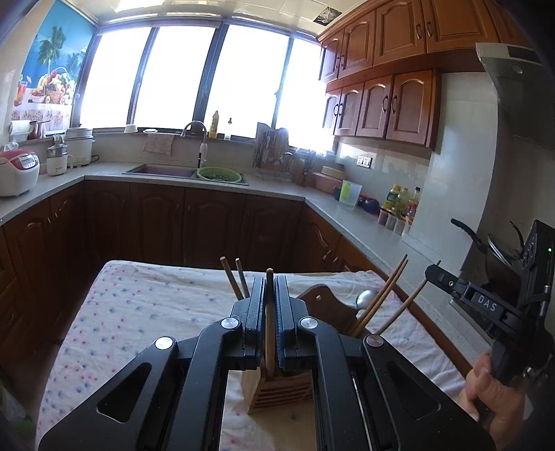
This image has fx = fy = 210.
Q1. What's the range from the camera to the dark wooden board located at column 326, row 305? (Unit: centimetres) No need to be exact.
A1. 23 centimetres

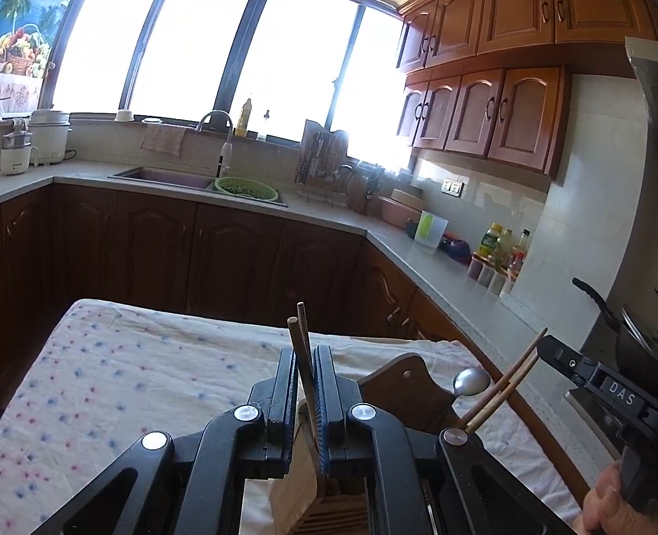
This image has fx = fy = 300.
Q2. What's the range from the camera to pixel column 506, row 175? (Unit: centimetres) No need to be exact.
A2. 111 centimetres

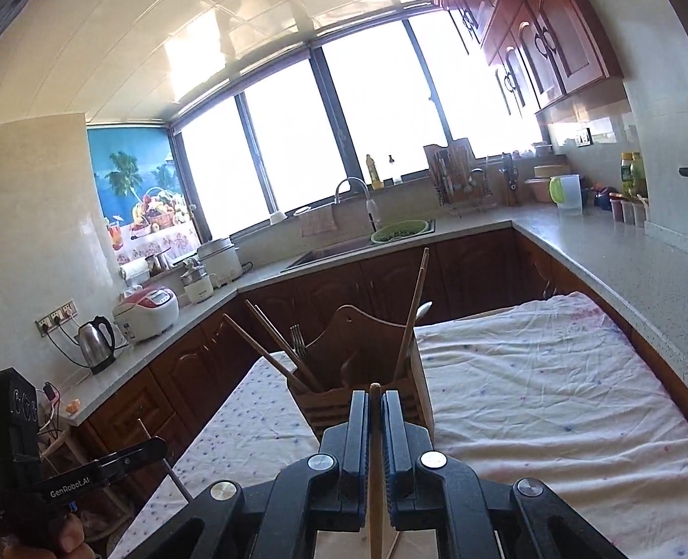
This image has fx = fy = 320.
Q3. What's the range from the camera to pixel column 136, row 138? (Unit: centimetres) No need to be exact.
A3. 184 centimetres

